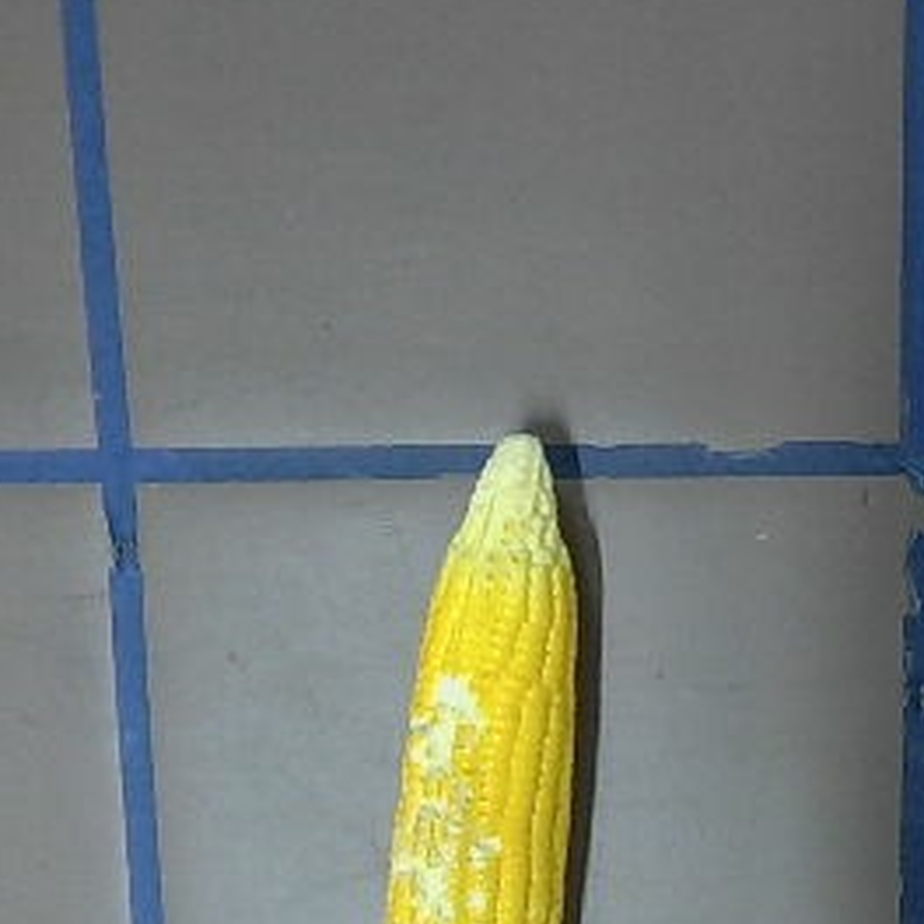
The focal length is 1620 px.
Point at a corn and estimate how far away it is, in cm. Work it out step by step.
Pixel: (481, 834)
Edges: (408, 744), (568, 760)
Size in pixels = sqrt((568 - 408)**2 + (760 - 744)**2) = 161 px
Actual size ~ 4.6 cm
Distance from the camera = focal length * actual size / size in pixels = 1620 * 4.6 / 161 = 46.3 cm
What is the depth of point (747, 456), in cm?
47.5
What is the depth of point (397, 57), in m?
0.456
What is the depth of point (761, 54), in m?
0.453
